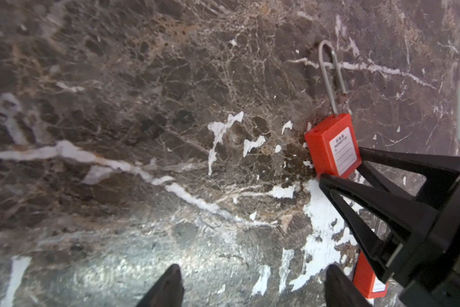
The gripper stays where it is. In which sideways direction in the picture should the shackle at (324, 43) be moved to line up with it?
=> left
Given a maximum fingertip travel of 8 cm, is the red padlock at (330, 139) out of reach of the gripper?
=> yes
To bring the shackle at (324, 43) over to the red padlock at (330, 139), does the robot need to move it down or up in the image?
=> down
